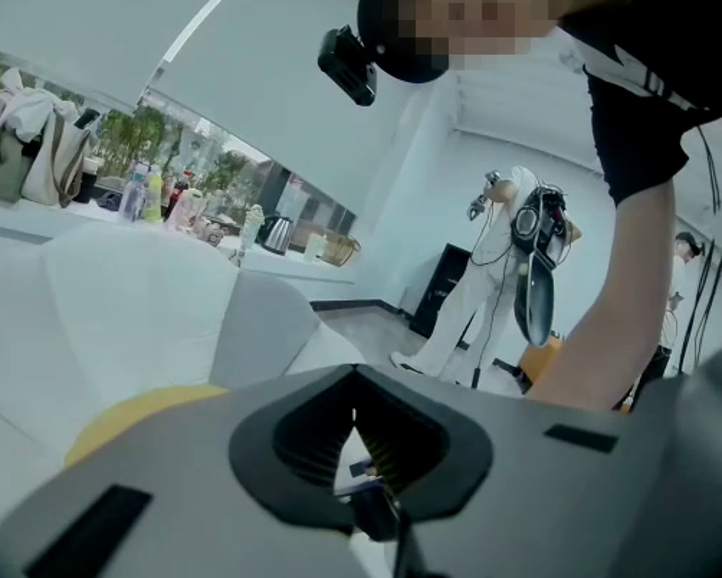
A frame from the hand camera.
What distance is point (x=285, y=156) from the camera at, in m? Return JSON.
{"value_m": 1.37}
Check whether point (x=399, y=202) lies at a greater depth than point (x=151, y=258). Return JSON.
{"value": true}
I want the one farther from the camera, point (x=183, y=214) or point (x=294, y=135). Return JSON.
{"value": "point (x=294, y=135)"}
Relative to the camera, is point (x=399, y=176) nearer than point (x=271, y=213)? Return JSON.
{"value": false}
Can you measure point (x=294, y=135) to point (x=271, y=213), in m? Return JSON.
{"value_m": 0.63}
